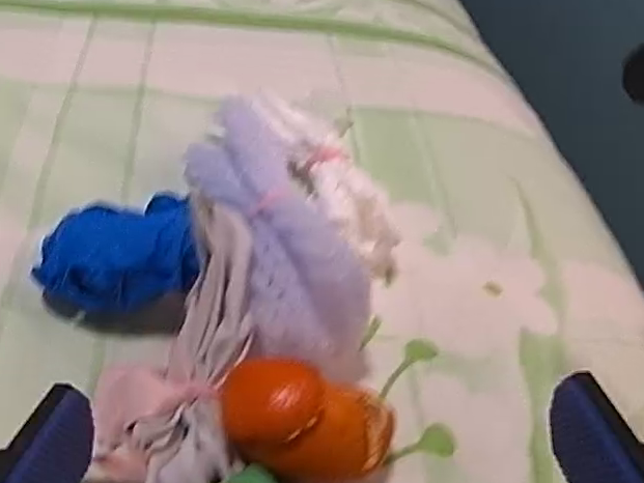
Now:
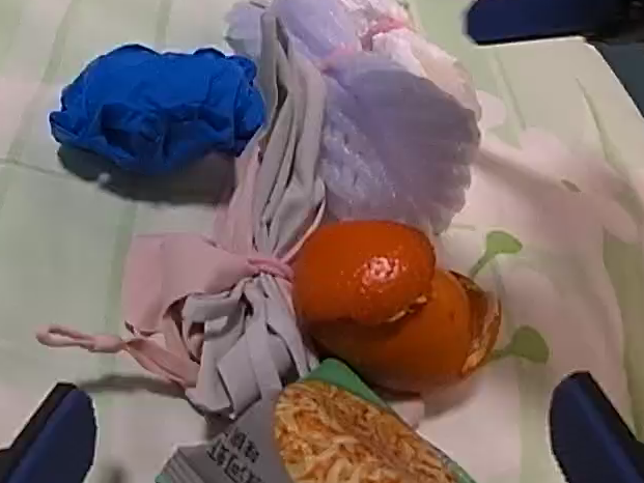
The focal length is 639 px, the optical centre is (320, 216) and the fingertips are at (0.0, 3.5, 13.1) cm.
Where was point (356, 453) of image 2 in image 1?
out of view
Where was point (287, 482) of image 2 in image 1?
out of view
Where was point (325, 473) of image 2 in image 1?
out of view
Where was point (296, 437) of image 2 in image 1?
out of view
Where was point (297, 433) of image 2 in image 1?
out of view
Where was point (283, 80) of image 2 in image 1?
[210, 238]
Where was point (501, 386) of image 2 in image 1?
[410, 477]
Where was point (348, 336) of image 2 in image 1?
[261, 449]
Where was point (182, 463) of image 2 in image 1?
out of view
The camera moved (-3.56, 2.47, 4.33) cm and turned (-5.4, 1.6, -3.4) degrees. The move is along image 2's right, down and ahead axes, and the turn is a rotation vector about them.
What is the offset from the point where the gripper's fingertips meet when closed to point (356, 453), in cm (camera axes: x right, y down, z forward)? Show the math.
Match in image 1: out of view, so can't triangulate
Depth by eye ≈ 11.4 cm
Right of the camera ≈ 0.7 cm
Down from the camera ≈ 4.5 cm
Offset = (right, down, depth) − fingertips = (0.7, 4.5, 11.4) − (0.0, 3.5, 13.1) = (0.7, 1.0, -1.7) cm
Between the fingers? yes
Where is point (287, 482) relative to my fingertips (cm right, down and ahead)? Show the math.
Match in image 1: out of view, so can't triangulate
Depth by eye ≈ 11.2 cm
Right of the camera ≈ -0.6 cm
Down from the camera ≈ 5.0 cm
Offset = (right, down, depth) − fingertips = (-0.6, 5.0, 11.2) − (0.0, 3.5, 13.1) = (-0.6, 1.5, -1.9) cm
Between the fingers? yes
